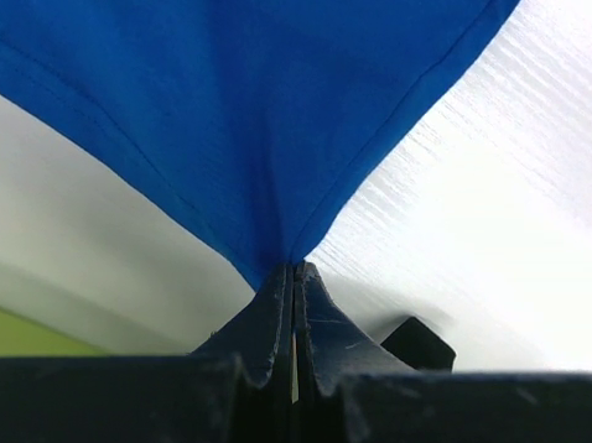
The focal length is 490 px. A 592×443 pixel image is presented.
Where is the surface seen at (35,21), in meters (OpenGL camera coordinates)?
(-0.102, 0.078, -0.185)

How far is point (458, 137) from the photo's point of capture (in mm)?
193

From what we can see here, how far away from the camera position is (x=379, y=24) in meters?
0.180

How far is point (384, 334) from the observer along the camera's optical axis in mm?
227

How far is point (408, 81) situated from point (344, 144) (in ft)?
0.113

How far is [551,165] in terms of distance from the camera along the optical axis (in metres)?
0.195

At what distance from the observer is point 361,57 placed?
185 millimetres

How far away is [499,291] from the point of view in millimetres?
216

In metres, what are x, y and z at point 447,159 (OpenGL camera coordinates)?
(0.062, 0.025, -0.197)

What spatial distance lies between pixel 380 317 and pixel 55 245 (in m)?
0.154

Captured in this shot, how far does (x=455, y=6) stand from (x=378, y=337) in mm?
144

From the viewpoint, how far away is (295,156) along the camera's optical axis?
0.197 meters

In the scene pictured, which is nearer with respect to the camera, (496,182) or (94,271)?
(496,182)

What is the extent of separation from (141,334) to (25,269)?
63mm

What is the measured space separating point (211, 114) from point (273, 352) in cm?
13.5

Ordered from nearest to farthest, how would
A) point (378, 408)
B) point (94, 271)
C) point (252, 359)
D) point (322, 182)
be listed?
1. point (378, 408)
2. point (252, 359)
3. point (322, 182)
4. point (94, 271)

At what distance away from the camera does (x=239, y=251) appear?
211mm

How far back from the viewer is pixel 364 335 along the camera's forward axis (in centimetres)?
9.0

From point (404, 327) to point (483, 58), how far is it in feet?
0.381

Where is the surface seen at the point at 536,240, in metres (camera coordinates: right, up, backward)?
(0.103, -0.008, -0.206)

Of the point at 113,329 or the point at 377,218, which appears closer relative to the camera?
the point at 377,218

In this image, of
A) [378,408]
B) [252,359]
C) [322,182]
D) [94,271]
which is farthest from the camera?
[94,271]
